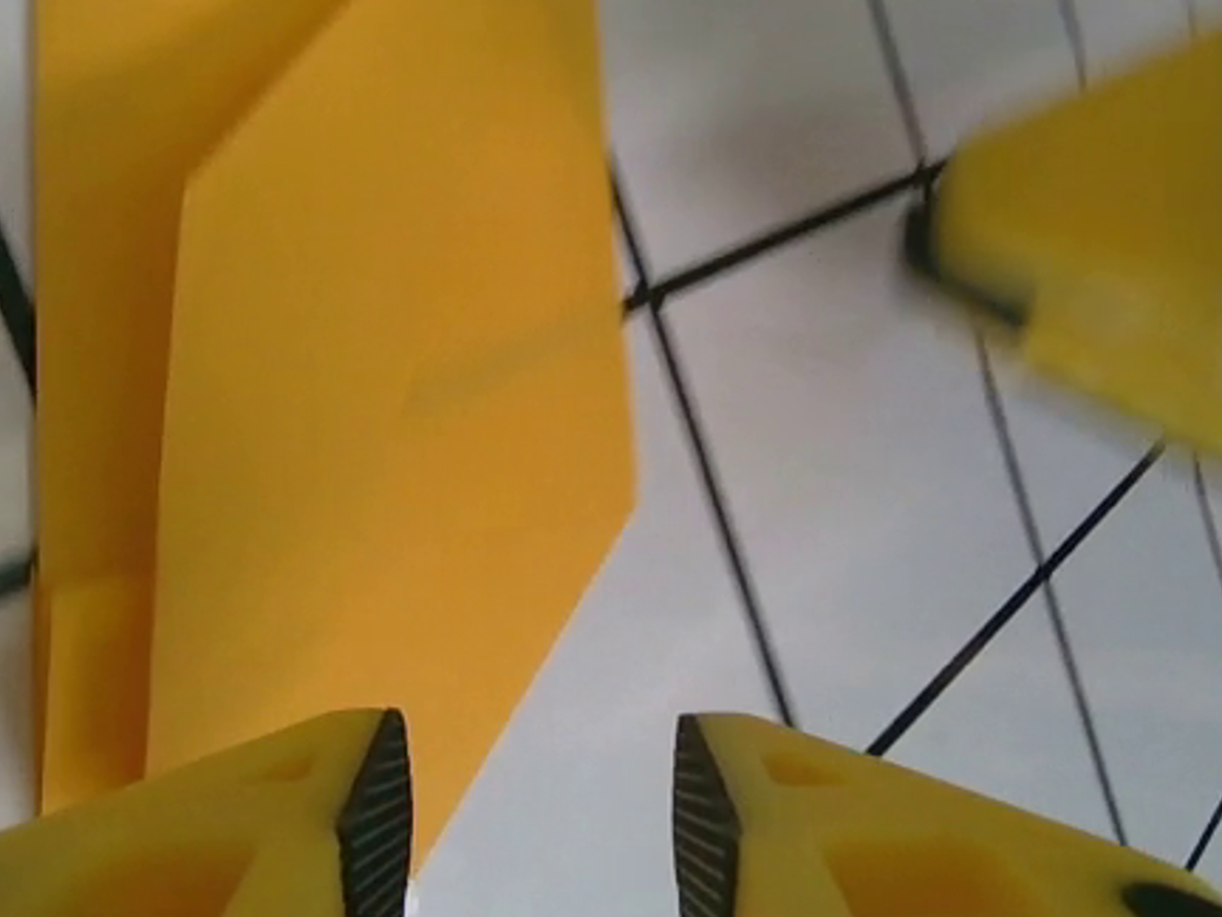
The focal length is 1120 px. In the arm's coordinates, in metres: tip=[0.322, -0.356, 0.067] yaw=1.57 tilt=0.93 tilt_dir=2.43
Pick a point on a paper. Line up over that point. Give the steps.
Paper: pixel (335, 321)
Spot straight below the gripper: (235, 703)
Error right in the picture ≈ 0.011 m
Error up in the picture ≈ 0.049 m
Picture right, in the arm's axes = (cos(yaw), sin(yaw)) = (cos(1.57), sin(1.57)) = (0.001, 1.000)
Picture up, in the arm's axes = (-sin(yaw), cos(yaw)) = (-1.000, 0.001)
Move = error right × picture right + error up × picture up = 0.011 × (0.001, 1.000) + 0.049 × (-1.000, 0.001) = (-0.049, 0.011) m
Target = tip + move = (0.322, -0.356) + (-0.049, 0.011) = (0.273, -0.345) m
Distance to move = √((-0.049)² + 0.011²) = 0.050 m
Lined up before the move (within 0.02 m)? 0.050 ≥ 0.02, so no
